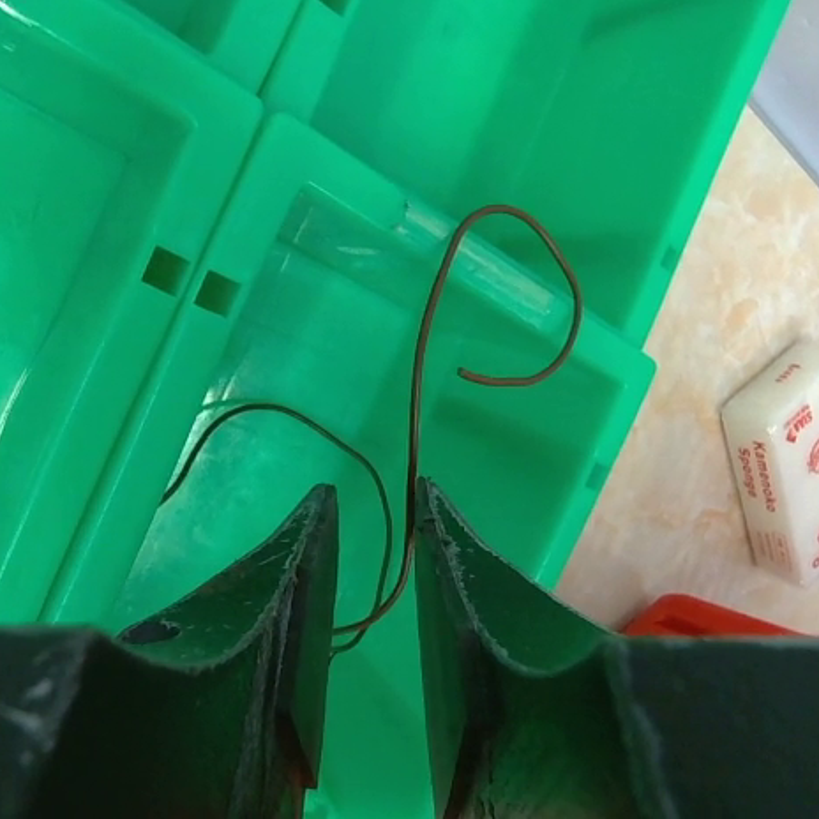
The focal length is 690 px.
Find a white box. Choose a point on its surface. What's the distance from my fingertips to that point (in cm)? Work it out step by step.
Where the fingertips would meet: at (376, 495), depth ≈ 14.9 cm
White box: at (791, 422), depth ≈ 32.2 cm
Ahead = object depth − fingertip depth = 32.2 − 14.9 = 17.3 cm
Right of the fingertips ≈ 19.0 cm
Down from the fingertips ≈ -1.0 cm
Total distance = √(ahead² + right² + down²) = √(17.3² + 19.0² + (-1.0)²) = 25.7 cm
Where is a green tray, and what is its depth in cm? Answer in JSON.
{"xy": [34, 152], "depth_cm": 17.3}
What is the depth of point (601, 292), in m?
0.197
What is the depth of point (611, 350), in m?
0.178
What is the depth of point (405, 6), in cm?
21.9
